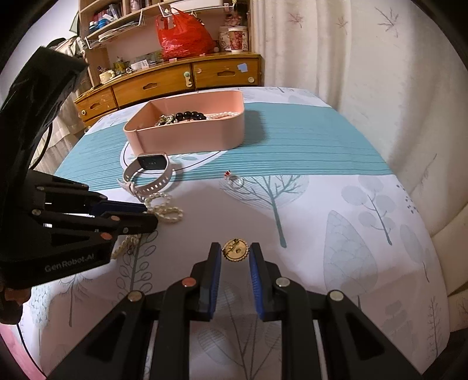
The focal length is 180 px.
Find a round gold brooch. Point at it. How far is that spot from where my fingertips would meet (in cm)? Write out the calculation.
Where the fingertips would meet: at (236, 250), depth ≈ 12.9 cm
Round gold brooch: at (235, 252), depth ≈ 12.5 cm
Forward = object depth - fingertip depth = 12.5 - 12.9 = -0.4 cm
Right of the fingertips ≈ 0.0 cm
Down from the fingertips ≈ 0.0 cm
Straight-line distance = sqrt(forward^2 + right^2 + down^2) = sqrt((-0.4)^2 + 0.0^2 + 0.0^2) = 0.4 cm
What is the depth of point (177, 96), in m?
0.271
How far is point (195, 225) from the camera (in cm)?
15.8
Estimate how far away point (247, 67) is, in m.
0.707
